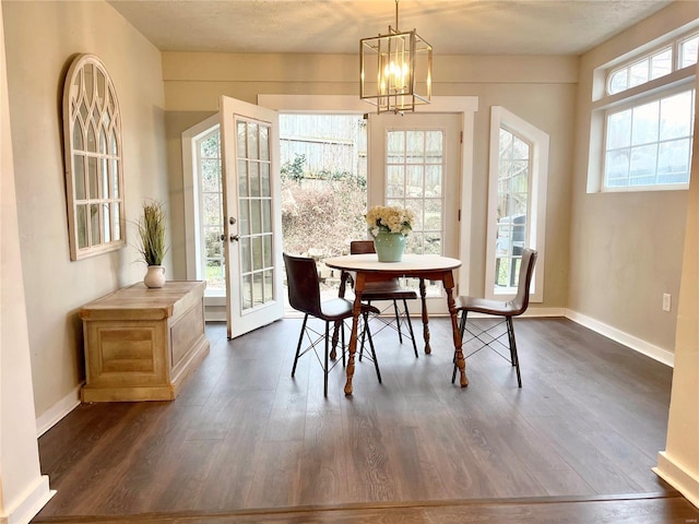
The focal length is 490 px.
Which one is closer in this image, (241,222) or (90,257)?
(90,257)

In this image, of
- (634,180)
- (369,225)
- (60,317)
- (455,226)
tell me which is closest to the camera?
(60,317)

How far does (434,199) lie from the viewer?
4.68 metres

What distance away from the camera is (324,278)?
7512 mm

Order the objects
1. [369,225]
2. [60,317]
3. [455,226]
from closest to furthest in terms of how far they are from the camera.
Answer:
[60,317]
[369,225]
[455,226]

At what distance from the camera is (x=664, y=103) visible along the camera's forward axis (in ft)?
11.6

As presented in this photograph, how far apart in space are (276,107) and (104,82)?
163cm

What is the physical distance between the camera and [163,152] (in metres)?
4.36

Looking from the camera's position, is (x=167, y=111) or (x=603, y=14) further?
(x=167, y=111)

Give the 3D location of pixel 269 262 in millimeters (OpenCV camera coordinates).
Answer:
(-743, 5, 4516)

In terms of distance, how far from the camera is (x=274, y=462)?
83.4 inches

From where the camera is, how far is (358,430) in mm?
2406

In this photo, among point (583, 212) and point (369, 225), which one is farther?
point (583, 212)

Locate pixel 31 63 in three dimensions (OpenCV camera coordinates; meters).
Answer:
(-1.54, -0.96, 2.36)

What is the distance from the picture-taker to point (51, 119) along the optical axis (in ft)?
8.32

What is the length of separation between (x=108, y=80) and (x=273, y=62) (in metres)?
1.64

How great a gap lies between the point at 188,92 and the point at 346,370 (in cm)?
301

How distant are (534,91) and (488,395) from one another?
3.08 m

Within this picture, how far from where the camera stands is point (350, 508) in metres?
1.79

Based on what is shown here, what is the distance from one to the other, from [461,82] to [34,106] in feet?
11.4

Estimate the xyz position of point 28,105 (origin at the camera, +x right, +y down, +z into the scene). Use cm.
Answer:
(-154, -75, 234)

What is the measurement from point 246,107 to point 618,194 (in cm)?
312

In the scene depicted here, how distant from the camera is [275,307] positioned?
462cm
